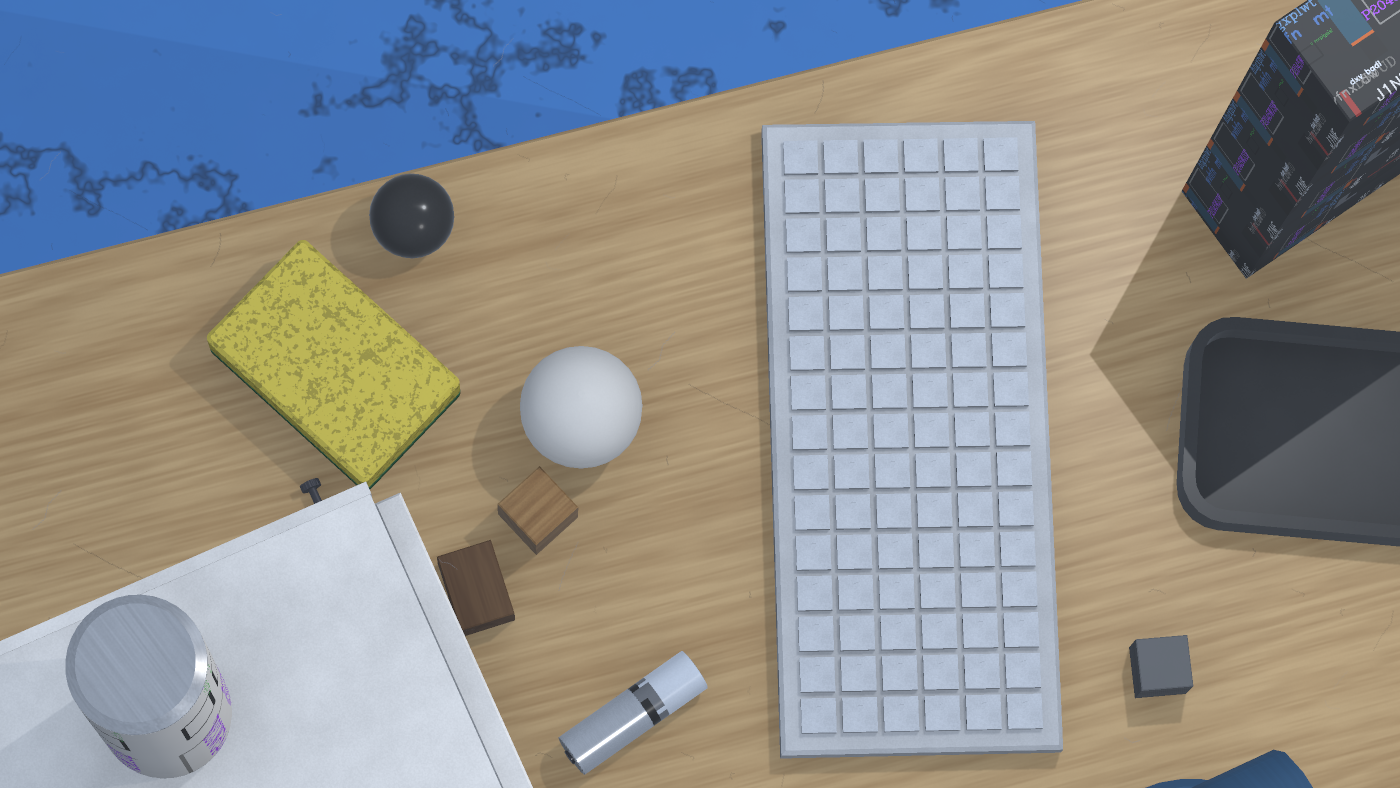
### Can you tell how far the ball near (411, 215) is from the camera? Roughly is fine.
approximately 2.0 m

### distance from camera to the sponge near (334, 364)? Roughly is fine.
approximately 2.0 m

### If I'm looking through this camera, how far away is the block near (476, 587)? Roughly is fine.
approximately 1.9 m

